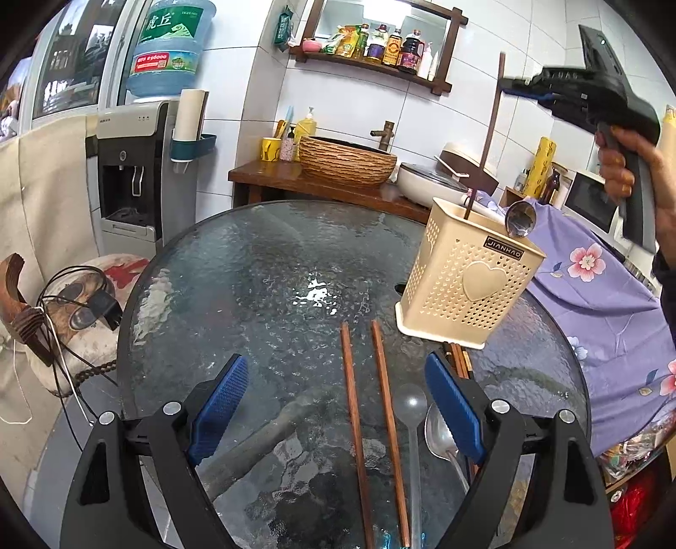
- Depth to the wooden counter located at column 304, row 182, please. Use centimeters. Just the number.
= 82.7
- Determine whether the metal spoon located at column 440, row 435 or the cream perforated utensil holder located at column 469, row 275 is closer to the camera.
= metal spoon
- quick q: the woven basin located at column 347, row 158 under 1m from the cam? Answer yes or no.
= Yes
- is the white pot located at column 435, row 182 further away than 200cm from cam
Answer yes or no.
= No
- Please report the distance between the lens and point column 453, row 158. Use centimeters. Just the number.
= 94.8
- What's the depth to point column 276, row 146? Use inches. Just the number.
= 39.7
